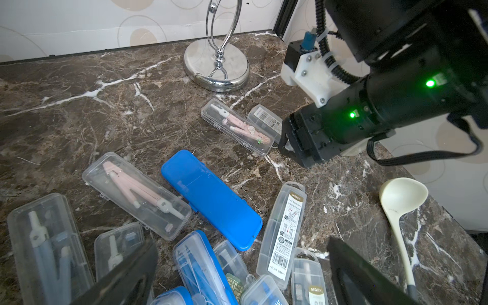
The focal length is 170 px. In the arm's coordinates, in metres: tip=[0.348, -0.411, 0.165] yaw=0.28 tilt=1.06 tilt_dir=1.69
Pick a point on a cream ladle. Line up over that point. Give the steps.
Cream ladle: at (398, 201)
Spot straight below the gripper: (215, 258)
Error right in the image ≈ 0.334 m
Error up in the image ≈ 0.087 m
Image right, in the arm's axes = (cos(yaw), sin(yaw)) = (cos(0.28), sin(0.28)) = (0.961, 0.276)
Image up, in the arm's axes = (-sin(yaw), cos(yaw)) = (-0.276, 0.961)
Move = error right · image right + error up · image up = 0.334 · (0.961, 0.276) + 0.087 · (-0.276, 0.961) = (0.297, 0.176) m
Goal = tip + move = (0.348, -0.411) + (0.297, 0.176) = (0.645, -0.235) m
Distance to move = √(0.297² + 0.176²) = 0.345 m
Lined up before the move (within 0.02 m)? 0.345 ≥ 0.02, so no
